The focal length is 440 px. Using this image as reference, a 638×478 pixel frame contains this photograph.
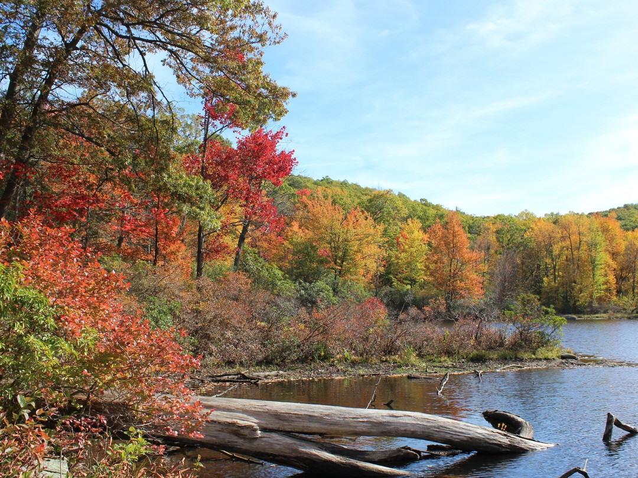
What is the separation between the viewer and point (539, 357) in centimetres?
2012

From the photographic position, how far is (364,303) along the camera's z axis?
21578 millimetres

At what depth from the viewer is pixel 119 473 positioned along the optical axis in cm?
450

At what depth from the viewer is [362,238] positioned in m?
30.9

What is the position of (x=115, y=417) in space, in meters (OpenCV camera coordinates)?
(-2.97, 2.60, 6.48)

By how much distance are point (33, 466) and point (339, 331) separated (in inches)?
597

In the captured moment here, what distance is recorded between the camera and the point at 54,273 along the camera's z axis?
5.39 metres

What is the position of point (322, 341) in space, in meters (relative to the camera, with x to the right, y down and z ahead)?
(0.16, 4.31, 18.64)

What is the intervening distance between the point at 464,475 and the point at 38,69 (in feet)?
42.0

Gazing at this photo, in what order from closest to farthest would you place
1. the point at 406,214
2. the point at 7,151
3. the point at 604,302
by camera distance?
the point at 7,151
the point at 604,302
the point at 406,214

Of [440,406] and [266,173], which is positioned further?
[266,173]

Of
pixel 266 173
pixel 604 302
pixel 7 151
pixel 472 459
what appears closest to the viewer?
pixel 472 459

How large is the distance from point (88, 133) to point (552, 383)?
54.5ft

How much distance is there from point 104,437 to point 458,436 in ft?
19.8

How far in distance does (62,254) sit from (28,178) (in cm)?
1065

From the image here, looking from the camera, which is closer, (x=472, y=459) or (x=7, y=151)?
(x=472, y=459)

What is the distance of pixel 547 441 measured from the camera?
909cm

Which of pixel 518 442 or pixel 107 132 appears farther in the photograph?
pixel 107 132

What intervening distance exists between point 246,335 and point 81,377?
1182 centimetres

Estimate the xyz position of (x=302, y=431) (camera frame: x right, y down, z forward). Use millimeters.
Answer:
(-286, 3380, 7789)

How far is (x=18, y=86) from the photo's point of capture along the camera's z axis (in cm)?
1162

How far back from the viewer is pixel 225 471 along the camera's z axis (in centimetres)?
753

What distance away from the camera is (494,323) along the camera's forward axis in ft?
73.6
